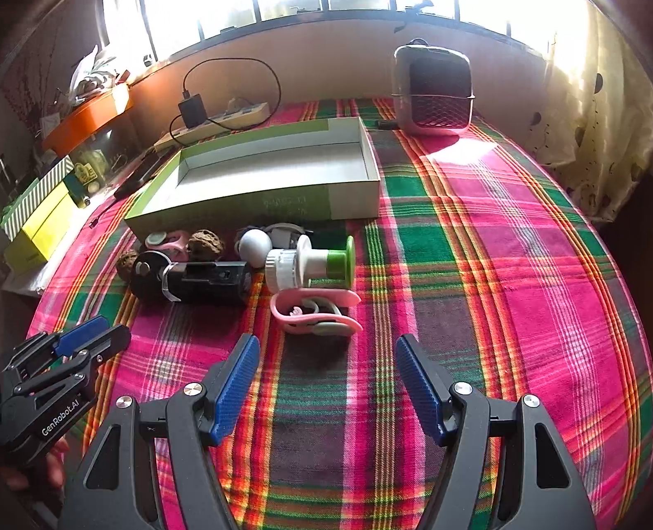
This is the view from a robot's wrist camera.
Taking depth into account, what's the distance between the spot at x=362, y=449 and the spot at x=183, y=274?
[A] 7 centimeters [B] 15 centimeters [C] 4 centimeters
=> B
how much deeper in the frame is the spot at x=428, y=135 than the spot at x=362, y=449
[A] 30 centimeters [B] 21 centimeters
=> B
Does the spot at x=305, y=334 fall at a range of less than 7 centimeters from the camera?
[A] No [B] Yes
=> A
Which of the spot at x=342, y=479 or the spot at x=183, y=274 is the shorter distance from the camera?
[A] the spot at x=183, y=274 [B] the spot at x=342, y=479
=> B
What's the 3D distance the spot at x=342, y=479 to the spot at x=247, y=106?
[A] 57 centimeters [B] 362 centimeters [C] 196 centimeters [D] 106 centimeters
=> A
